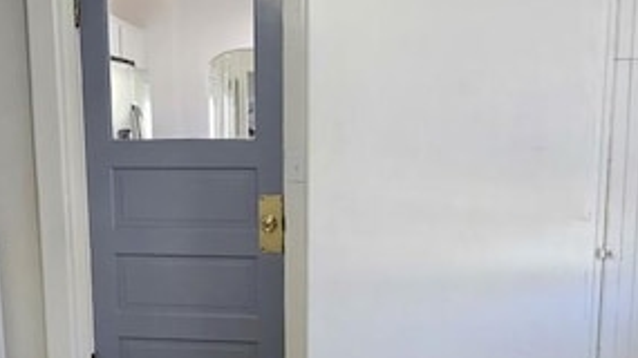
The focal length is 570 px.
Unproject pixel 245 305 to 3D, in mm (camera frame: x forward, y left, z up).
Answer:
(2288, 314, -516)

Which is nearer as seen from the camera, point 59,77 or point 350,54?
point 350,54

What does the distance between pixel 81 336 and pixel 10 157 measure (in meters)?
0.79

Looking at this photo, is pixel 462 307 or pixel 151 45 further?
pixel 151 45

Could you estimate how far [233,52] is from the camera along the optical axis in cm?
222

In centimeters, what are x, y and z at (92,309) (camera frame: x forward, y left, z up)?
(230, 96, -55)

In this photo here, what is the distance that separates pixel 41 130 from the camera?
2.13 m

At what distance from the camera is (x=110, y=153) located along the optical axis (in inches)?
88.2

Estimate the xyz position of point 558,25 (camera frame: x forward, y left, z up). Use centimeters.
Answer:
(179, -70, 46)

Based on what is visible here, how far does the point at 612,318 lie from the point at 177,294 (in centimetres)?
156

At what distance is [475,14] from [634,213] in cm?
79

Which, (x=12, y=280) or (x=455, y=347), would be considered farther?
(x=12, y=280)

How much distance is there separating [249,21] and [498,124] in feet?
3.30

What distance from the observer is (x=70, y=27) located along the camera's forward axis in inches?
85.0

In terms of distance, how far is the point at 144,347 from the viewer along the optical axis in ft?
7.62

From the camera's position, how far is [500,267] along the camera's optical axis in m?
1.86

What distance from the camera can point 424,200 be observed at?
1.84 meters

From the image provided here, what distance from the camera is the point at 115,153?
2241 mm

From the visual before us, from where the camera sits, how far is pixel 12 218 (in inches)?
86.8

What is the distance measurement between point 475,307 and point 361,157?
60cm

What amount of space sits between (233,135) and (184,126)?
21 centimetres
